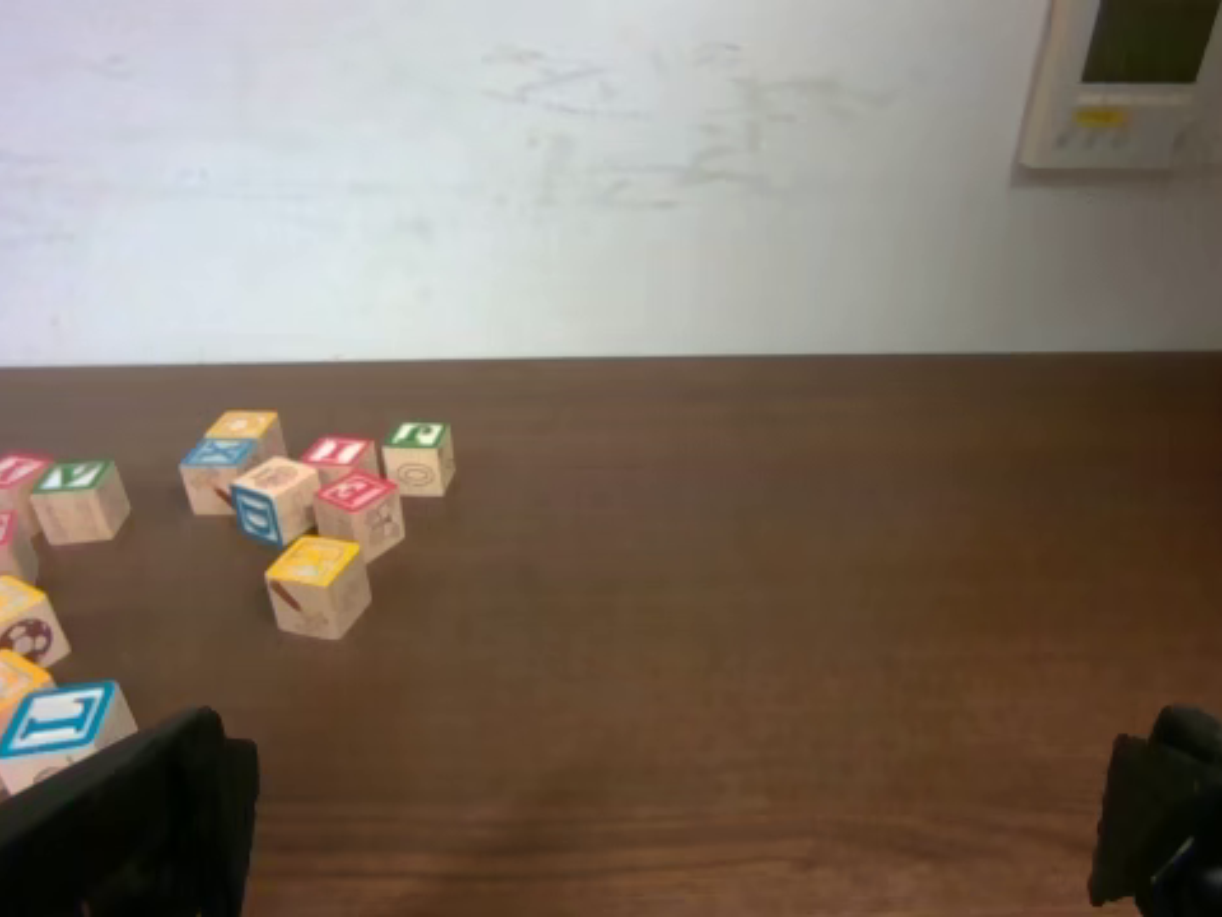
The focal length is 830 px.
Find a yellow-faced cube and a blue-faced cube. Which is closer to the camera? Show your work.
Yellow-faced cube: at (319, 587), depth: about 34.4 cm
Blue-faced cube: at (70, 722), depth: about 27.7 cm
Compare the depths: 27.7 < 34.4
Answer: blue-faced cube
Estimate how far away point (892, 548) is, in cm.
42.3
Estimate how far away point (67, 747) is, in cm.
26.8
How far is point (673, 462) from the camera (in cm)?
49.8
